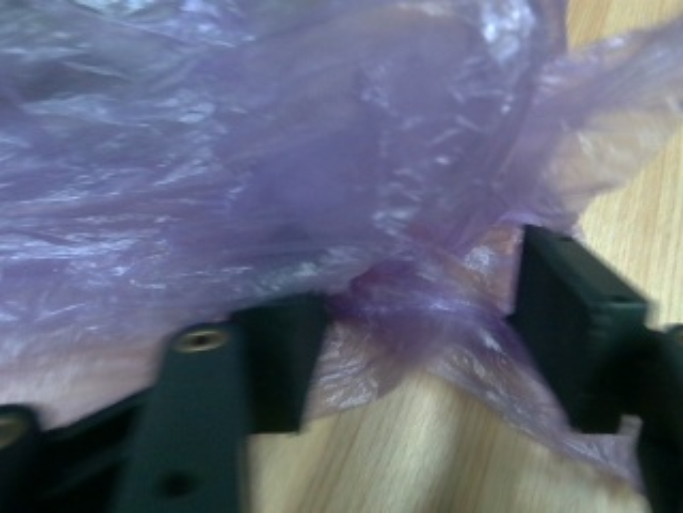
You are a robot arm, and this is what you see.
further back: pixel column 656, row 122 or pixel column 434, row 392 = pixel column 656, row 122
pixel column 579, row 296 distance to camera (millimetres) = 68
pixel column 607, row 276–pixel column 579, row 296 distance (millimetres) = 7
